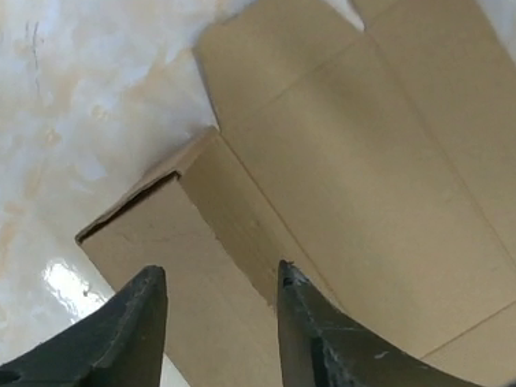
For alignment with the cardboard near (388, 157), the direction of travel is right.
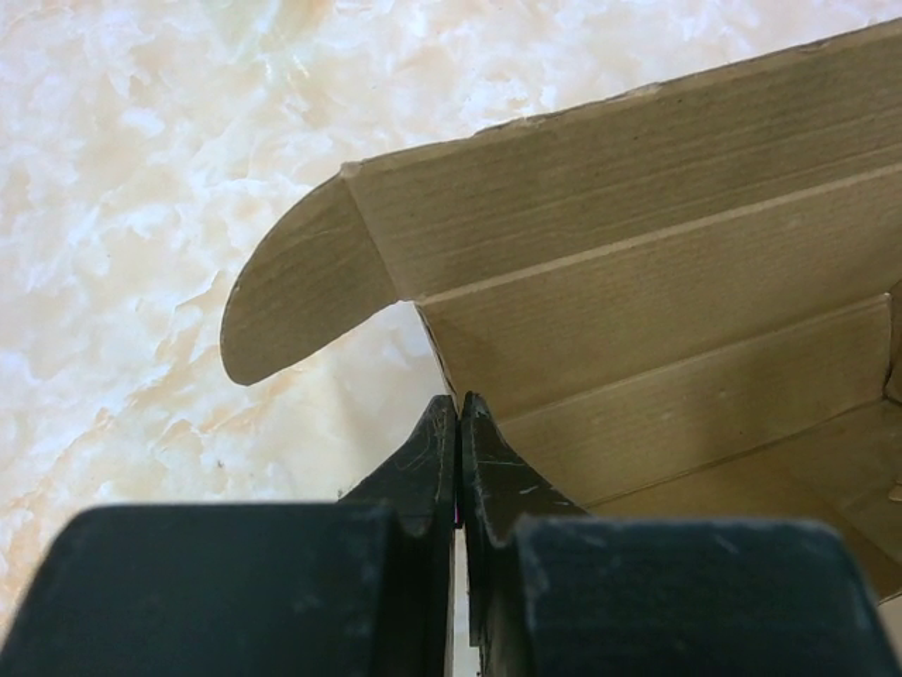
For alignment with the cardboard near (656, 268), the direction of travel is right.
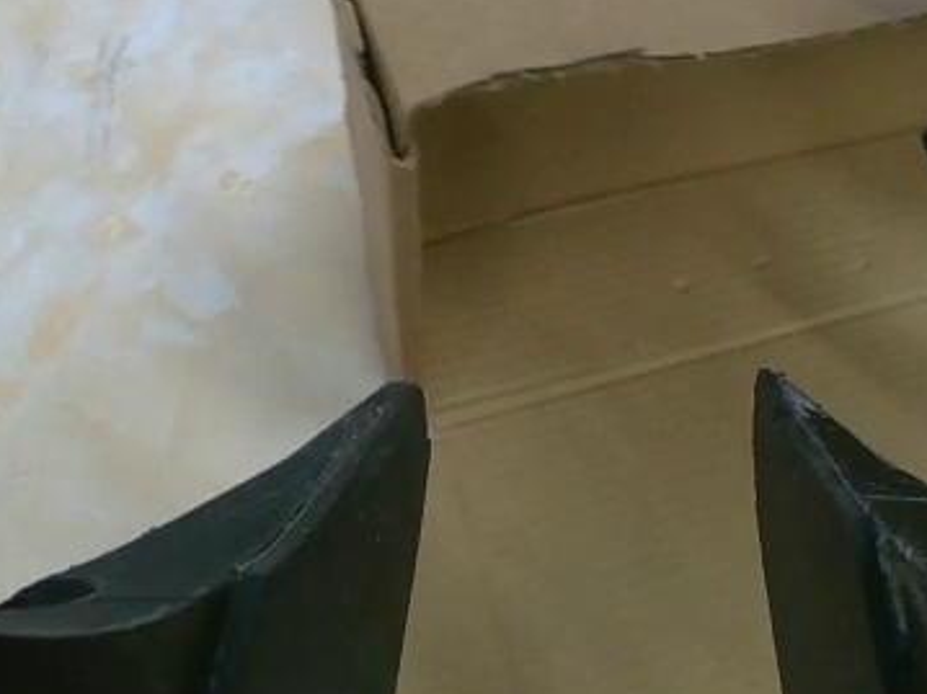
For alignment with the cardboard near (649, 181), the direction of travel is right.
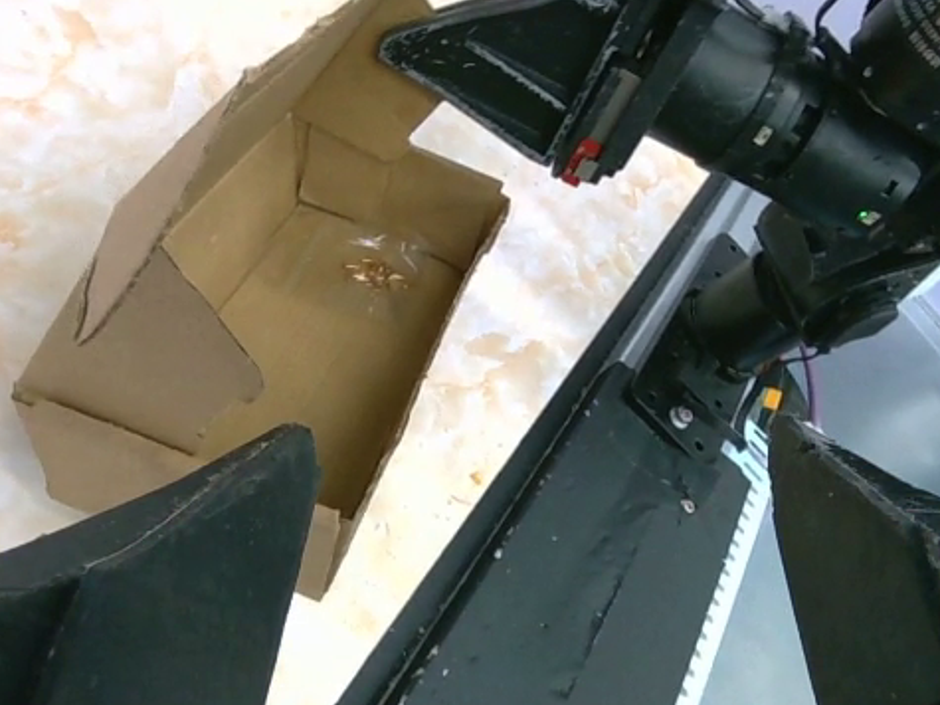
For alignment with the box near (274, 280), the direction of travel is left.
